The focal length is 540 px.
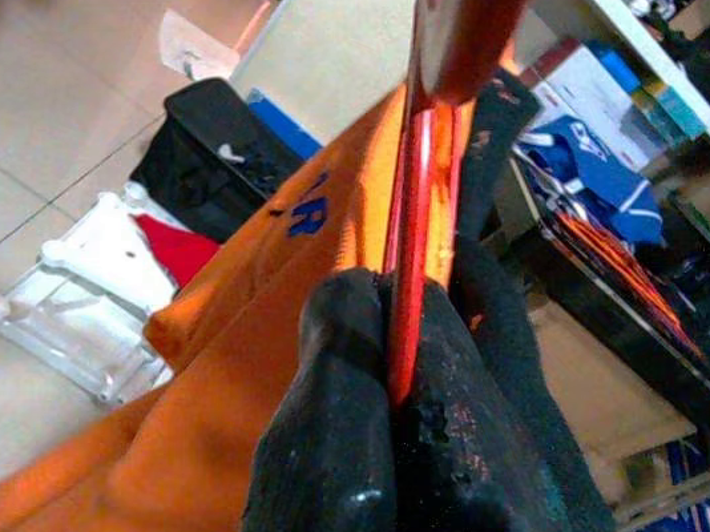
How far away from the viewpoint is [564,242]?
0.86 metres

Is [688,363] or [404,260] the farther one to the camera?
[688,363]

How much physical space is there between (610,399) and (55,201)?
47.00 inches

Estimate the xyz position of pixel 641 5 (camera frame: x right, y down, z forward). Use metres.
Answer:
(0.668, -0.608, 1.281)

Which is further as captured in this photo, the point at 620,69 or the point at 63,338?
the point at 620,69

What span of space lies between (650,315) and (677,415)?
27.3 cm

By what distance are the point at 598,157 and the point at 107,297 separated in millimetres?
1053

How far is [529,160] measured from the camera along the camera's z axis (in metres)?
1.06

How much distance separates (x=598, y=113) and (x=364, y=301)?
1444 millimetres

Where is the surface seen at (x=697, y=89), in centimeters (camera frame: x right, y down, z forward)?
(75.4, -38.9, 121.6)

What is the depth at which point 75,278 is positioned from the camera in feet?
3.21

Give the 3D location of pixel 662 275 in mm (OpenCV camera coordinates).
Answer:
(629, 20, 1126)

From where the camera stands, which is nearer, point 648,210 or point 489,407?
point 489,407

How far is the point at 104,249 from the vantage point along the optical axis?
1028 mm

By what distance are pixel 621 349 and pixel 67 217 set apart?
1.11 m

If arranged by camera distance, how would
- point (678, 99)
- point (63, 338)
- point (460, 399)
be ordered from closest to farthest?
point (460, 399) → point (63, 338) → point (678, 99)

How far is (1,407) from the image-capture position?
79.8cm

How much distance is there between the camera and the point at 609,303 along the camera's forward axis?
35.68 inches

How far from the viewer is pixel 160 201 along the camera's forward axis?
4.124 feet

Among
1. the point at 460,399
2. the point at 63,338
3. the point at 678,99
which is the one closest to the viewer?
the point at 460,399

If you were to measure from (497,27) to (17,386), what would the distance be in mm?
978

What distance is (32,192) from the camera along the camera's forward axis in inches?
42.48

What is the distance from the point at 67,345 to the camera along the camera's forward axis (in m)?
0.90
